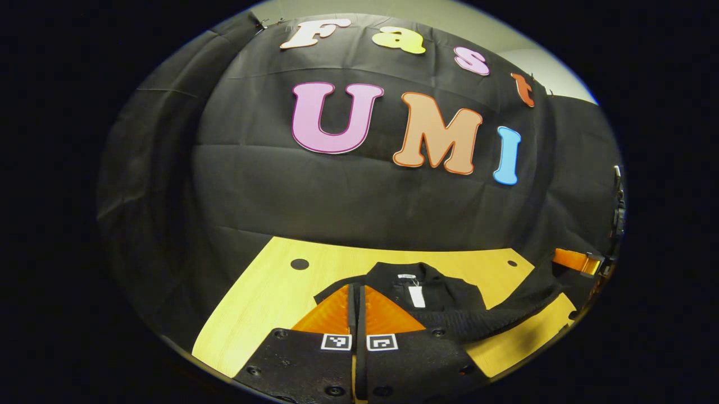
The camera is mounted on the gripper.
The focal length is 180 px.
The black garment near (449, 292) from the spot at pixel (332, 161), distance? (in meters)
~0.532 metres

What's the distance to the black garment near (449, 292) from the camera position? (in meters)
~0.339 metres

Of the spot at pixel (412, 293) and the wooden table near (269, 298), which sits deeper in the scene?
The spot at pixel (412, 293)

